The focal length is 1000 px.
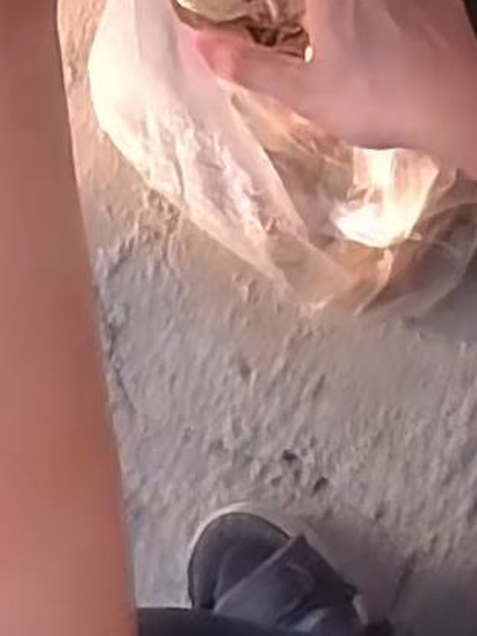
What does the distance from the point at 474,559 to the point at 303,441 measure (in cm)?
14.2

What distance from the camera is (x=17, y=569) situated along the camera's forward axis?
0.250 meters

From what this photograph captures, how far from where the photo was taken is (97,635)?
0.259 meters

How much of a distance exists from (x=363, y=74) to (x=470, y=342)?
0.990 ft

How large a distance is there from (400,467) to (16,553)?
0.477 meters

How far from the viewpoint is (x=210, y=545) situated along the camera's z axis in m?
0.693

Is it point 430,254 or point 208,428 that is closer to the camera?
point 430,254

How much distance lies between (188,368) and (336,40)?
327 mm

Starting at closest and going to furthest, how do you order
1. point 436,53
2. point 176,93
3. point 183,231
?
1. point 436,53
2. point 176,93
3. point 183,231

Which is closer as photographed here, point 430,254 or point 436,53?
point 436,53

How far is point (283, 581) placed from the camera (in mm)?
653

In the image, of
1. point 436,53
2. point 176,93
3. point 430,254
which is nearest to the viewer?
point 436,53

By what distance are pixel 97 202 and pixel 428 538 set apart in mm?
329

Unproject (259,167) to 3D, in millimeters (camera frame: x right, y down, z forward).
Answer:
(11, -80, 529)

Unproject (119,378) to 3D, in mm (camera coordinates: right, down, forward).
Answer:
(-82, 41, 725)

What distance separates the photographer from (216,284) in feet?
2.350

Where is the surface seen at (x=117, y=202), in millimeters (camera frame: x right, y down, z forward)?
(-85, -83, 726)

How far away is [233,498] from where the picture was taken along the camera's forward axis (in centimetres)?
71.2

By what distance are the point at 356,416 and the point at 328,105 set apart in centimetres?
30.5

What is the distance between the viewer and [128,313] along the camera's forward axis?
0.727 m

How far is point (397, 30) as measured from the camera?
44.5cm

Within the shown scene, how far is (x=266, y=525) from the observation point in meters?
0.693
